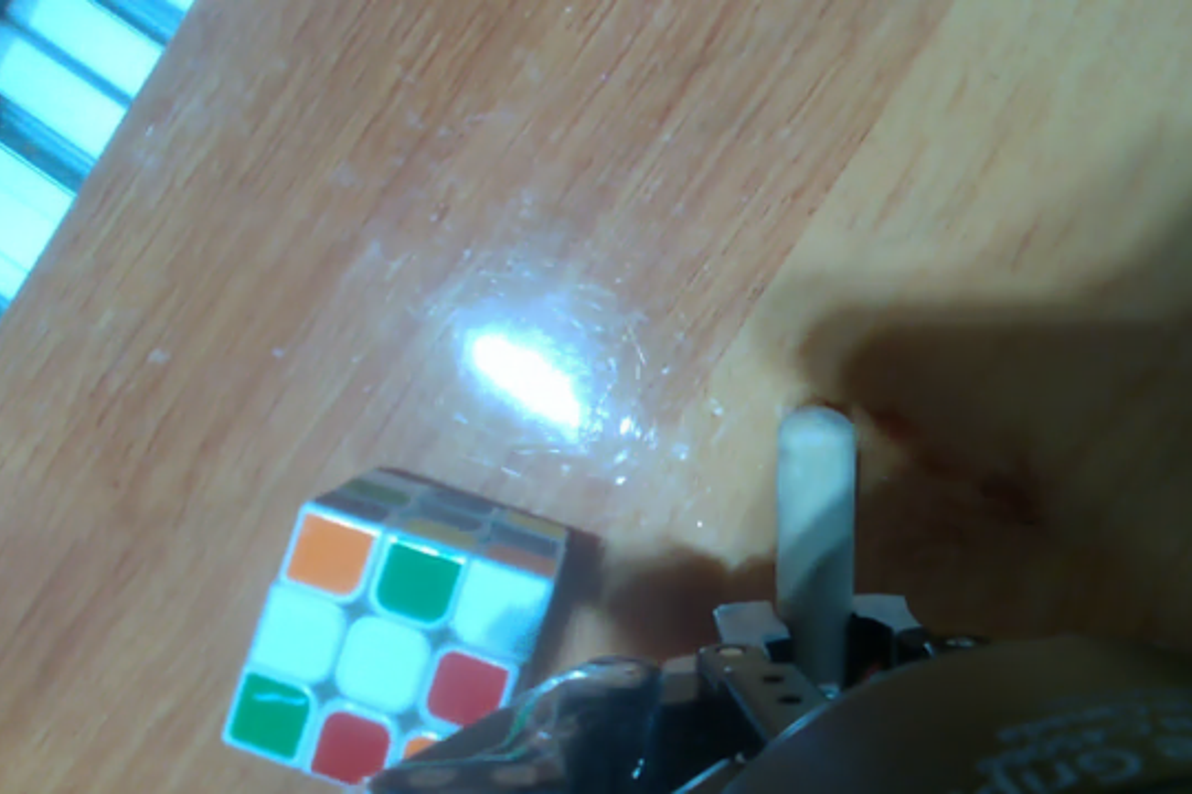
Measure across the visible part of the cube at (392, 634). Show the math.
Real size ≈ 5.4 cm
Opposite edges: (270, 592), (516, 678)
Apparent size = √((516 − 270)² + (678 − 592)²) = 261 px
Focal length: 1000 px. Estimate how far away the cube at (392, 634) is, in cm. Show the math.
Depth = focal length × real size ÷ apparent size = 1000 × 5.4 ÷ 261 = 20.7 cm
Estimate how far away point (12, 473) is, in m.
0.267
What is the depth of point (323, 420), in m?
0.264
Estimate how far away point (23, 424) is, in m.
0.266
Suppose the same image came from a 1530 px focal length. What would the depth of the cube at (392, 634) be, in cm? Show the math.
Depth = focal length × real size ÷ apparent size = 1530 × 5.4 ÷ 261 = 31.7 cm
